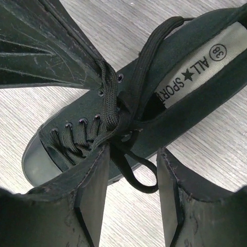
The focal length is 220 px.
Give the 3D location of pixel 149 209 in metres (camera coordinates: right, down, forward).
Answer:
(0.028, 0.092, 0.235)

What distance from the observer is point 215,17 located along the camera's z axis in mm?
133

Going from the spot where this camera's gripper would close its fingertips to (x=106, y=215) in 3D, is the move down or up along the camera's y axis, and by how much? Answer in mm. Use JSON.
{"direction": "down", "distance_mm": 89}

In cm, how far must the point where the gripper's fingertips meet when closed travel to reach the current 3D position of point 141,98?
3.5

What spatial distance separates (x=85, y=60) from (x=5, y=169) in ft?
0.794

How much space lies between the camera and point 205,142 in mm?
202

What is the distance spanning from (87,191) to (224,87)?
11.5cm

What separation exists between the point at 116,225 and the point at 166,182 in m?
0.183

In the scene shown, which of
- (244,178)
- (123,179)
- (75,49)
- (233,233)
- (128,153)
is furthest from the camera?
(123,179)

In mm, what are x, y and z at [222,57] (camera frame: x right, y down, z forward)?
(60, -40, 131)

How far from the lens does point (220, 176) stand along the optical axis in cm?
20.2

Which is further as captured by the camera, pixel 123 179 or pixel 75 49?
pixel 123 179

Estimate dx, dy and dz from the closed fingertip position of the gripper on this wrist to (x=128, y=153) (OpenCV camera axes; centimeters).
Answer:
(-0.2, 0.5, 1.9)

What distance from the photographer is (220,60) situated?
0.433 feet

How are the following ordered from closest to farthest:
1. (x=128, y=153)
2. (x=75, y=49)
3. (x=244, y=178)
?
(x=75, y=49), (x=128, y=153), (x=244, y=178)

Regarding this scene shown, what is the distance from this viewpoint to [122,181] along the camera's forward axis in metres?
0.241

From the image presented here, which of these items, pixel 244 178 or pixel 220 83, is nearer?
pixel 220 83

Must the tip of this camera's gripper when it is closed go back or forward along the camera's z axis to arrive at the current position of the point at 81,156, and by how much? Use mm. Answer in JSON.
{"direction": "forward", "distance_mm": 48}

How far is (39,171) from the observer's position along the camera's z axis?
0.221 m

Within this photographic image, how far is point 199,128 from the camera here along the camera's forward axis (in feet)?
0.662

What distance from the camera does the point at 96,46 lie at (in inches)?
8.81

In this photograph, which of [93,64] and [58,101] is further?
[58,101]

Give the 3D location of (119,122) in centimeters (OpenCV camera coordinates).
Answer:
(-0.2, 0.0, 13.7)

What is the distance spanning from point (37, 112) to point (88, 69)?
0.525 ft

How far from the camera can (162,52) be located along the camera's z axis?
153mm

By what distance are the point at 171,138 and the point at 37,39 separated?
11.5 cm
